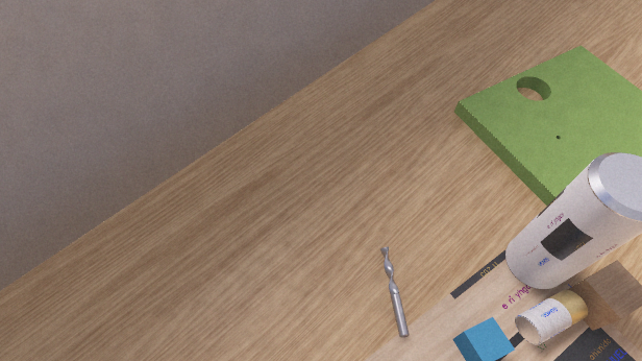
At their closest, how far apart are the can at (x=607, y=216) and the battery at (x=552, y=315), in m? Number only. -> 0.006
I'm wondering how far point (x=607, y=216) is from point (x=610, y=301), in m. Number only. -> 0.103
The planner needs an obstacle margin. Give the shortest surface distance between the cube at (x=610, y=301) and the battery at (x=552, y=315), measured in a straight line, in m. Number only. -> 0.005
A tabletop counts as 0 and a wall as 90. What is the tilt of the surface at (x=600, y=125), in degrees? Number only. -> 0
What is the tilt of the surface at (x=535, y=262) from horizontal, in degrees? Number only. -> 90
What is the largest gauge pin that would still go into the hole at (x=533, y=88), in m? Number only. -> 0.038
